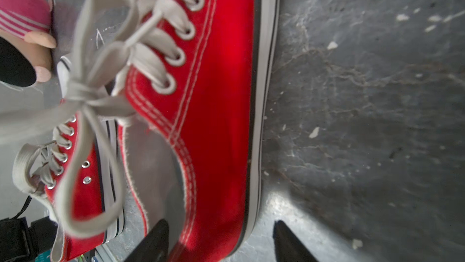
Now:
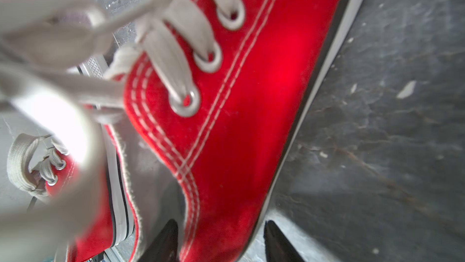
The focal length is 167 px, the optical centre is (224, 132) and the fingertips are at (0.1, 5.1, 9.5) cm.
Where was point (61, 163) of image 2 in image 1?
[59, 169]
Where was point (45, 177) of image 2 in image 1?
[45, 181]
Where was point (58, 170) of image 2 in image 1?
[57, 175]
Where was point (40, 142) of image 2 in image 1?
[41, 150]
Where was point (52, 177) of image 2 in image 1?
[51, 181]
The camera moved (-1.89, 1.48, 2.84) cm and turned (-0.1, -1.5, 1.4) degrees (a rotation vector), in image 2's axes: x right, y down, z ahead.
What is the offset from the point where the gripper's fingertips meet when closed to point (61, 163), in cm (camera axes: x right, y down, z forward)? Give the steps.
Match in image 1: (59, 169)
Lens distortion: small
With the camera's turn undone = (59, 169) rotated by (0.1, 1.5, -1.4) degrees = (68, 172)
Shift in y = 172 - 163 = 9 px, too small to triangulate
Depth ≈ 17.6 cm
Right of the camera ≈ -17.1 cm
Down from the camera ≈ 3.1 cm
From the fingertips = (right, down, depth) - fingertips = (-17.1, 3.1, 17.6) - (0.1, 5.1, 9.5) = (-17.2, -2.0, 8.1) cm
Between the fingers? no
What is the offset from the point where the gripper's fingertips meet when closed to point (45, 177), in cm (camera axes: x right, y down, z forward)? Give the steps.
Match in image 1: (45, 181)
Lens distortion: small
With the camera's turn undone = (45, 181) rotated by (0.1, 1.5, -1.4) degrees = (55, 184)
Shift in x = 55 - 45 = 10 px
Pixels from centre = 55 - 224 = -169 px
Depth = (focal length · move right - pixels from centre · move ahead) / shift = (167 · (-1.89) - (-169) · 2.84) / 10 = (-315.63 - (-479.96)) / 10 = 164.33 / 10 = 16.4 cm
Right of the camera ≈ -17.6 cm
Down from the camera ≈ 4.2 cm
From the fingertips = (right, down, depth) - fingertips = (-17.6, 4.2, 16.4) - (0.1, 5.1, 9.5) = (-17.7, -0.9, 6.9) cm
Between the fingers? no
